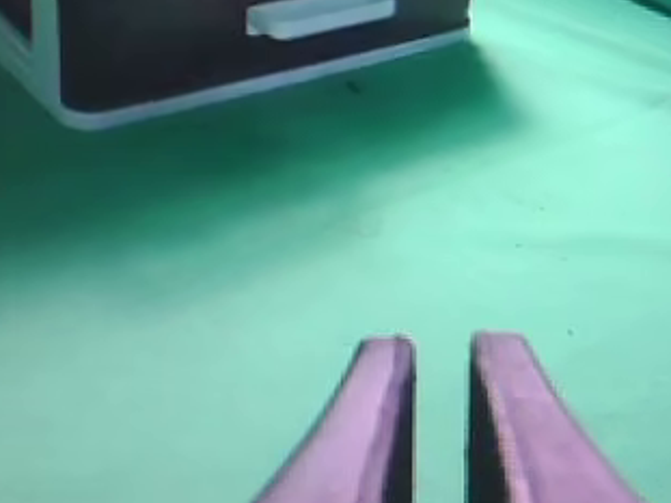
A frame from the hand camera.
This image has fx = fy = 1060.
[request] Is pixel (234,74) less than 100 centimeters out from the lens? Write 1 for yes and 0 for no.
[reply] 1
